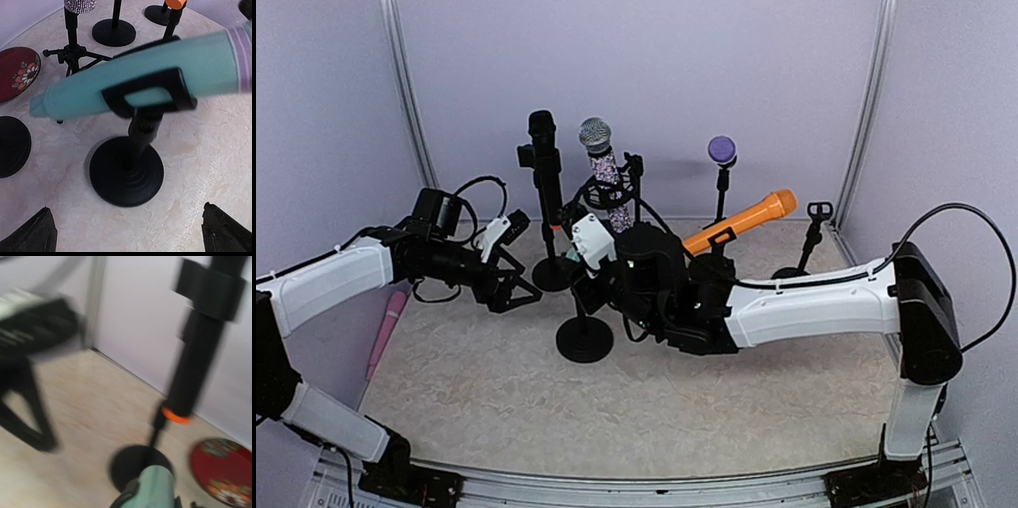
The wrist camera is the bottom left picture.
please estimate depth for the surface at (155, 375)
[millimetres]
679
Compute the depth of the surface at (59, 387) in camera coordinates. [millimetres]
584
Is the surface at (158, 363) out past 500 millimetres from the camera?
Yes
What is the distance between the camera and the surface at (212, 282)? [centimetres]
21.8
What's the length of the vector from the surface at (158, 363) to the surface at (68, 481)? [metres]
0.374
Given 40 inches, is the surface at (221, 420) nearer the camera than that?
Yes
